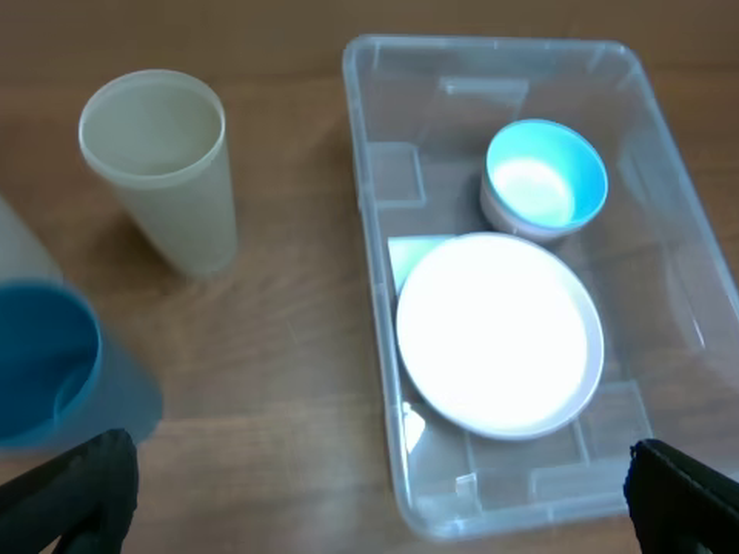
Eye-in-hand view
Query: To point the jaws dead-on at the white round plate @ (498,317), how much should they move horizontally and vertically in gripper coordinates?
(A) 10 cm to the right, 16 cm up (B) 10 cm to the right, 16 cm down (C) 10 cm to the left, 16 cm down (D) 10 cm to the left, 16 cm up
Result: B
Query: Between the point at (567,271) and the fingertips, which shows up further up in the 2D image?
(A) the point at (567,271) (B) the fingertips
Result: A
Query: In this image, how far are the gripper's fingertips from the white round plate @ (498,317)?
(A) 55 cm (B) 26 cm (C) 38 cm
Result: C
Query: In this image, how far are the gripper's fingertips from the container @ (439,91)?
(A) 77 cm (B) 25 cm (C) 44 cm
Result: C
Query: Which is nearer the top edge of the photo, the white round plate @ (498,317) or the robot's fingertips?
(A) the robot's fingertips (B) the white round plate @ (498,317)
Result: B
